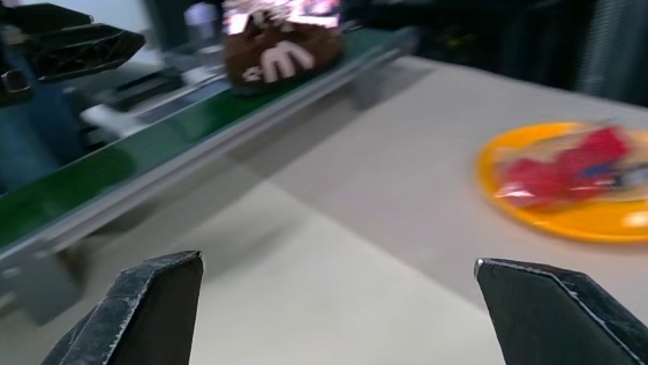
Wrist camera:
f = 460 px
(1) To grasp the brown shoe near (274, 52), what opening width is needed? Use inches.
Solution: Approx. 3 inches
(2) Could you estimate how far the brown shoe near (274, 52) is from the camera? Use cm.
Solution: Approx. 48 centimeters
